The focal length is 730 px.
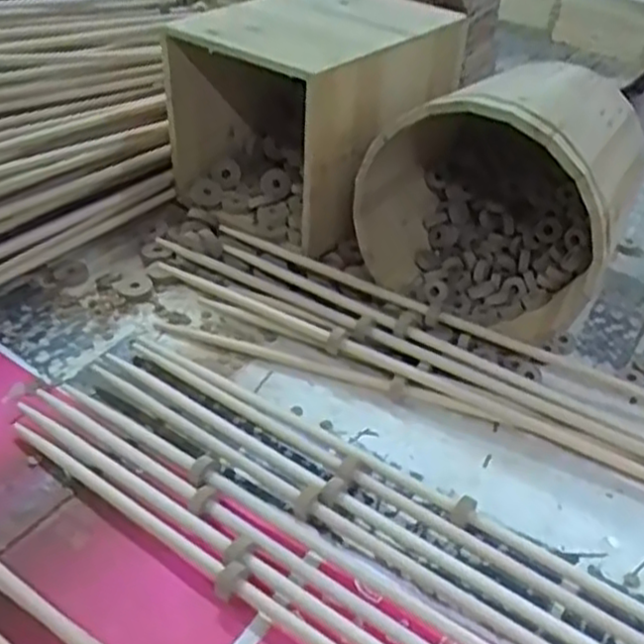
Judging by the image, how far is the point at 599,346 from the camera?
0.690m

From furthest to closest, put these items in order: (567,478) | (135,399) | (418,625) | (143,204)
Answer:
(143,204)
(135,399)
(567,478)
(418,625)

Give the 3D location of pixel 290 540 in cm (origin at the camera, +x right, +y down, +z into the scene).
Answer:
(-2.2, 15.7, 52.3)

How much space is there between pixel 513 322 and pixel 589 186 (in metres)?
0.175

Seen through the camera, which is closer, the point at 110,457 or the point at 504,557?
the point at 504,557

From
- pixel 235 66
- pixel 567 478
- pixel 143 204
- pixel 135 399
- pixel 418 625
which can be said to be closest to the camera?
pixel 418 625

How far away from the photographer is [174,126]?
0.760 metres

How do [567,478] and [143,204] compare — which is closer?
[567,478]

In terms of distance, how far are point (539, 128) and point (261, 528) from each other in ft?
1.186

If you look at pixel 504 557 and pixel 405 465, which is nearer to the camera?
pixel 504 557

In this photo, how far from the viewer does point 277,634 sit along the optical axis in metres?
0.471

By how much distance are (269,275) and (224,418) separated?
0.183 metres

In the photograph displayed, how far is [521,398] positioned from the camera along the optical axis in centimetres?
61.8

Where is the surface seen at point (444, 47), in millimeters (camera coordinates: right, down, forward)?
(130, -291, 780)

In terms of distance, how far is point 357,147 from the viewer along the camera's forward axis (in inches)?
28.67

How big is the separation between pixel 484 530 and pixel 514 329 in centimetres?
22.5

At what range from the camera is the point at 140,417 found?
61.6 cm

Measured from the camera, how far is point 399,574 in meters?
0.508

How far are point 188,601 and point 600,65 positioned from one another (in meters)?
2.346

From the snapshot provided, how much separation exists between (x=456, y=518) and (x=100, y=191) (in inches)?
20.40

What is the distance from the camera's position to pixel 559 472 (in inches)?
22.42

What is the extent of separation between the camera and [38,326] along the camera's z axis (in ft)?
2.357

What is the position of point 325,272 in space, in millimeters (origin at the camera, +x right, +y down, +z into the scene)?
(4, -49, 742)
